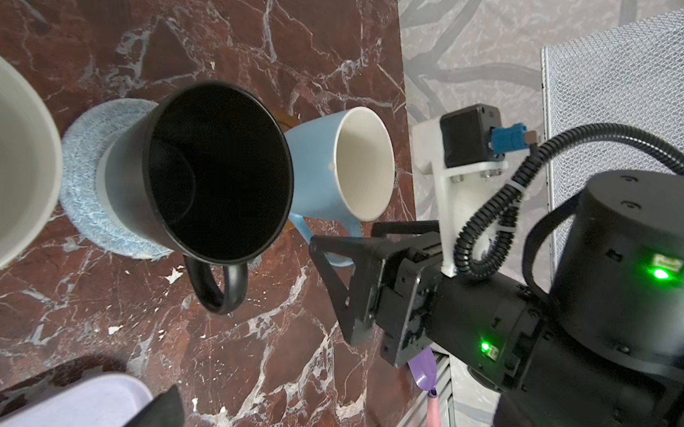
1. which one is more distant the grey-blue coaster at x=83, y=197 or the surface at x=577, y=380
the grey-blue coaster at x=83, y=197
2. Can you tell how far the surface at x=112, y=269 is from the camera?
23.0 cm
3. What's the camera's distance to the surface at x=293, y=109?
36.2 cm
